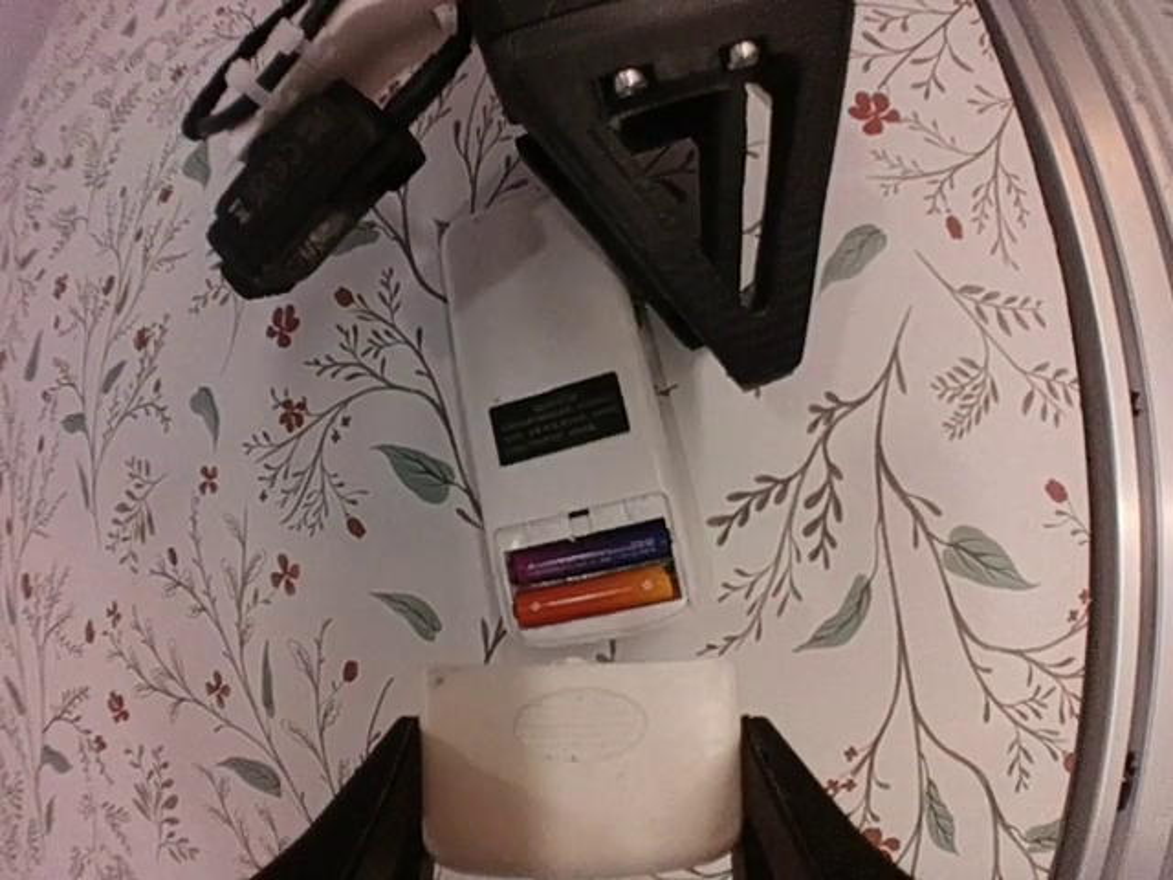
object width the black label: 1.6 centimeters.
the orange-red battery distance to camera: 15.8 centimeters.
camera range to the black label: 16.8 centimeters.
